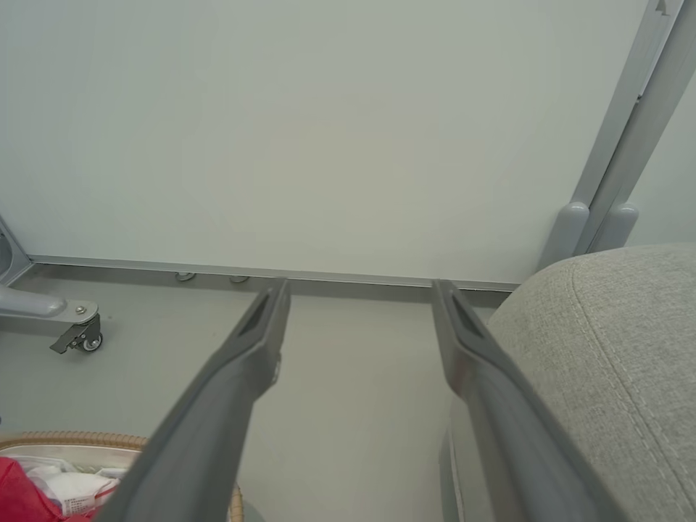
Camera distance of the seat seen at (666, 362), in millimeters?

Around 171 mm.

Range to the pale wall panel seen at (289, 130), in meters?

It's 0.459 m away.

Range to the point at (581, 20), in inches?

About 14.0 in.

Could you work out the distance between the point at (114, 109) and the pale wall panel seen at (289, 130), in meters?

I get 0.237 m.

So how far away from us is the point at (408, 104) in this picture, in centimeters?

Looks like 42.5 cm.

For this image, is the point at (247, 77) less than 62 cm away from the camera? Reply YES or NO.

YES

